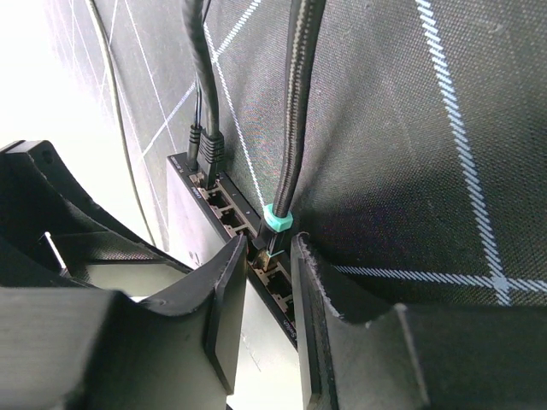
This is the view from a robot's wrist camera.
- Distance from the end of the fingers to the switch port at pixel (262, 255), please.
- 0.6 centimetres.
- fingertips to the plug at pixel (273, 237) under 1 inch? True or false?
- True.
